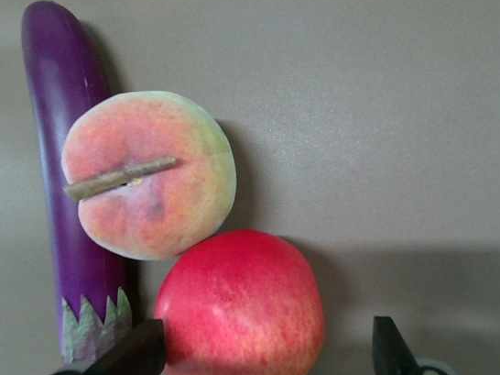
Which side edge of the frame is the eggplant closest to: left or right?
left

In a 1x2 grid whose cells are indexed by increasing x, which cell contains the peach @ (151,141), column 1 or column 0?
column 0

Which object has less sideways clearance from the picture's right border, the eggplant or the peach?
the peach

